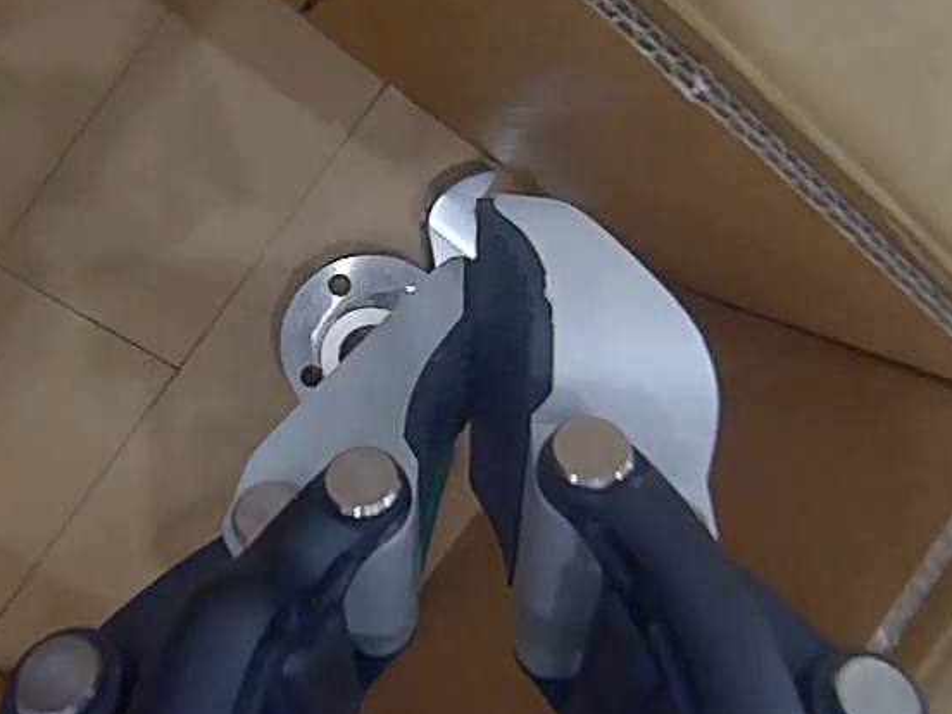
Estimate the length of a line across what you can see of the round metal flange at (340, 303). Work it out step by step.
Physical size: about 4.8 cm
Edge pixels: (281, 363), (388, 256)
Size in the image = sqrt((388 - 281)^2 + (363 - 256)^2) = 151 px
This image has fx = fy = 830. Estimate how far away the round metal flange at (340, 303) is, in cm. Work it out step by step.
Distance from the camera = focal length * physical size / size in the image = 830 * 4.8 / 151 = 26.4 cm
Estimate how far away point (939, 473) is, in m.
0.156
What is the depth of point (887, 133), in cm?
11.5
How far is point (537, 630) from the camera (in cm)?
9.2
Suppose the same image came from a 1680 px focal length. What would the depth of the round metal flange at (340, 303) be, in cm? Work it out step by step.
Distance from the camera = focal length * physical size / size in the image = 1680 * 4.8 / 151 = 53.4 cm
